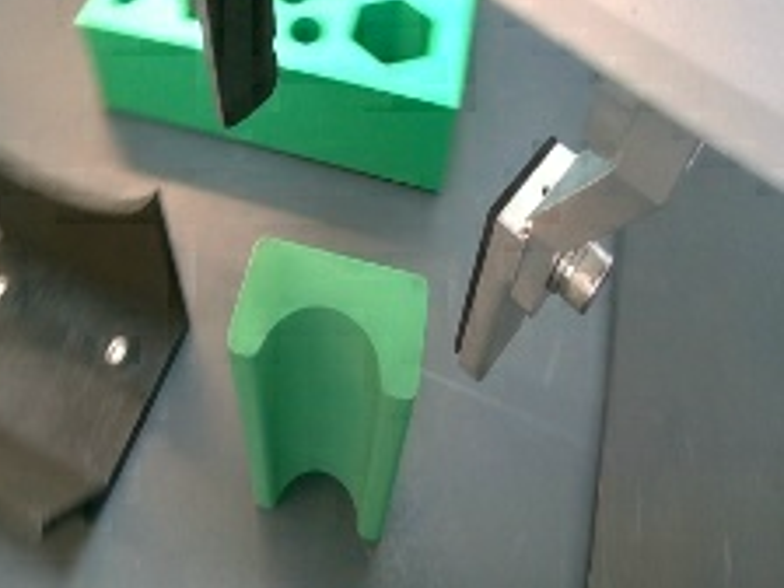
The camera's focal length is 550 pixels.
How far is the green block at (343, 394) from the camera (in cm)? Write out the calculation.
Physical size ≈ 5.7 cm
Opposite edges: (231, 367), (411, 411)
Size in the image = √((411 − 231)² + (411 − 367)²) = 185 px
Distance from the camera = focal length × physical size / size in the image = 550 × 5.7 / 185 = 16.9 cm
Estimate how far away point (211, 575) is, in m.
0.234
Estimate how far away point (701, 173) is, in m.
0.293
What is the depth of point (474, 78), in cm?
38.5
